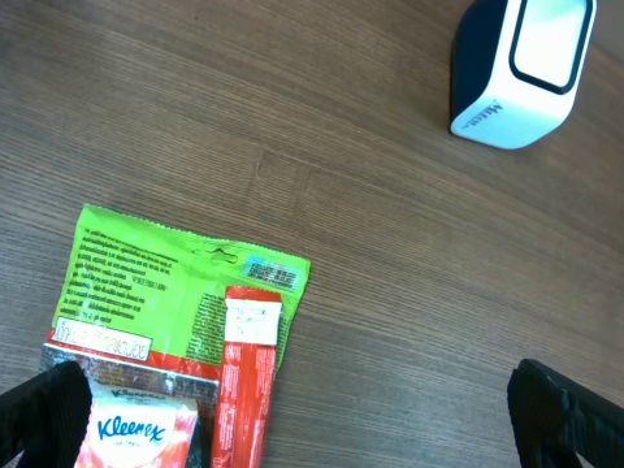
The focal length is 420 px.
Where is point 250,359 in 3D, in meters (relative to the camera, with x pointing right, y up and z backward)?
(-0.035, -0.070, -0.236)

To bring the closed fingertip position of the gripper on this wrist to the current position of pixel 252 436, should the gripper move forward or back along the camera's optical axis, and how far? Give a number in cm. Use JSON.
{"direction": "forward", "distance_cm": 13.0}

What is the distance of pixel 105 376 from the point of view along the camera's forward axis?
21.0 centimetres

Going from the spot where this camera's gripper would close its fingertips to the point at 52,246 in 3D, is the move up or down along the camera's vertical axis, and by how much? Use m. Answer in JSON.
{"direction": "up", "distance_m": 0.027}

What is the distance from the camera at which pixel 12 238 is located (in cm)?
22.7

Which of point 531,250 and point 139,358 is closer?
point 139,358

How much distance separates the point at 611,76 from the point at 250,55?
0.434 meters

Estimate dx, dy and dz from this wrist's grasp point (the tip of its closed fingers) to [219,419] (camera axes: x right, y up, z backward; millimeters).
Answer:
(-46, -65, -128)

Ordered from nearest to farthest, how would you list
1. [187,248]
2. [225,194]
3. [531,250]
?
[187,248], [225,194], [531,250]

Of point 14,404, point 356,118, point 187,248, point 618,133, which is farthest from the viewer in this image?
point 618,133

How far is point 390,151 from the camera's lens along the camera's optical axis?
13.50 inches

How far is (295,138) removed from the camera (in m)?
0.310

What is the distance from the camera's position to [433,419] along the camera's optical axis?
315 millimetres

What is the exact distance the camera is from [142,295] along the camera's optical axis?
0.748ft

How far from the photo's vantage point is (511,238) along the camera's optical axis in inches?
14.97

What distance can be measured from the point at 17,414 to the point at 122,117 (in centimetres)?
22.9

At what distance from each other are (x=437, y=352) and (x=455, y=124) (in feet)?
0.624

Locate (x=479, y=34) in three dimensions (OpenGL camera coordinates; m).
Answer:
(0.135, 0.162, -0.344)

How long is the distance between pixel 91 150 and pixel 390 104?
23.0 centimetres

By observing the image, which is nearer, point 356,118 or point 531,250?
point 356,118

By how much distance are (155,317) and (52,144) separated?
120 mm

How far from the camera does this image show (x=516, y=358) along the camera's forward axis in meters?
0.358

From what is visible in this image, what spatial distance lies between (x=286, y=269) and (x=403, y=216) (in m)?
0.114

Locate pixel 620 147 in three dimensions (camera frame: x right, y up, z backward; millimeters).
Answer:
(343, 96, -473)

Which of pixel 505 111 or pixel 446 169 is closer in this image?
pixel 505 111

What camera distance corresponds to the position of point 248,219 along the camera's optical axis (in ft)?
0.933

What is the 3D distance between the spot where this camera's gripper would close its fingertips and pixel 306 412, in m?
0.200
